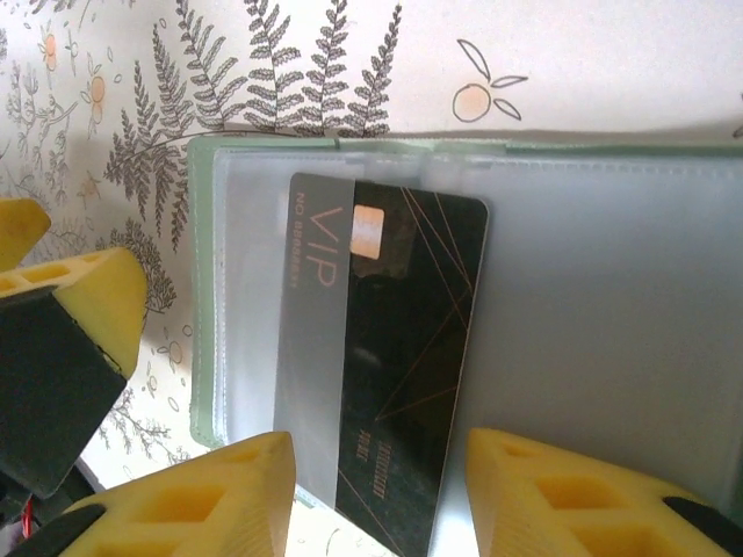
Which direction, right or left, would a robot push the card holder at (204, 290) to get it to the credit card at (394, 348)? right
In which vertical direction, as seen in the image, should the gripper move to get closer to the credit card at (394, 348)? up
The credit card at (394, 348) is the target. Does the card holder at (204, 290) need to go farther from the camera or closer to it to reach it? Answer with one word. closer
